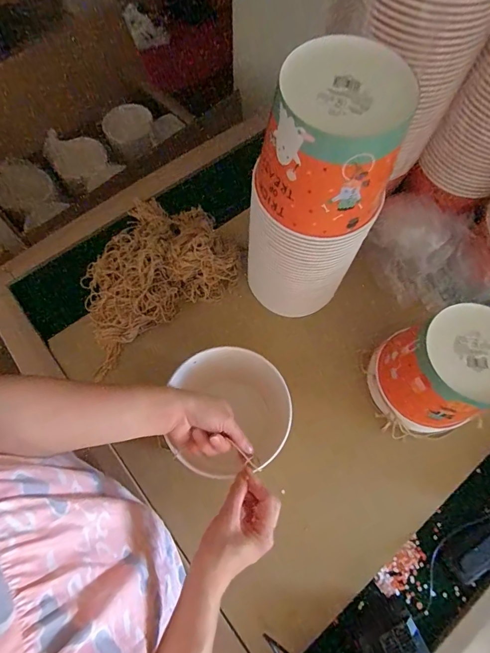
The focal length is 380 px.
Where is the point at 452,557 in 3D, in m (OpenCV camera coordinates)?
(0.298, 0.332, 0.543)

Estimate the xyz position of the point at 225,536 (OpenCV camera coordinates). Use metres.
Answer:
(-0.020, 0.217, 0.391)

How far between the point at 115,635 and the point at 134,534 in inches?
4.57

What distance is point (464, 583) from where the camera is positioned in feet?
1.743

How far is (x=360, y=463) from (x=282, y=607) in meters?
0.223

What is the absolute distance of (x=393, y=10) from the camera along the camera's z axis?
39.7 centimetres

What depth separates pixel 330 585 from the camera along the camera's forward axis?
1.676 feet

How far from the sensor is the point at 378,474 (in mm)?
569

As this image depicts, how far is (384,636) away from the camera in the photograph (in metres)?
0.478

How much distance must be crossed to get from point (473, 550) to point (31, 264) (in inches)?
33.75

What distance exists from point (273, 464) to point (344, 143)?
462mm

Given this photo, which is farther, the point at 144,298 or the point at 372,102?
the point at 144,298

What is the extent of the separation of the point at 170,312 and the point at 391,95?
0.445 m

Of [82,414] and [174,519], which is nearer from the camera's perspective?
[82,414]

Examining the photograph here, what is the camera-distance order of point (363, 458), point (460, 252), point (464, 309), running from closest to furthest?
point (464, 309)
point (363, 458)
point (460, 252)

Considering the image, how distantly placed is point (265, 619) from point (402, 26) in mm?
740

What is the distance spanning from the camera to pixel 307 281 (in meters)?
0.610

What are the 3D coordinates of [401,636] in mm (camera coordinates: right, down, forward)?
(196, 389, 475)

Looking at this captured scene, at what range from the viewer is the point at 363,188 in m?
0.380

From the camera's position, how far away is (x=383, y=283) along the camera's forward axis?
675 mm

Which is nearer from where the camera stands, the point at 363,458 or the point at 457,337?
the point at 457,337

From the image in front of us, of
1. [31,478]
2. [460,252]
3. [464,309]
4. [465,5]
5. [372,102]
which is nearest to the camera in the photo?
[31,478]

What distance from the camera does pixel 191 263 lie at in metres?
0.635
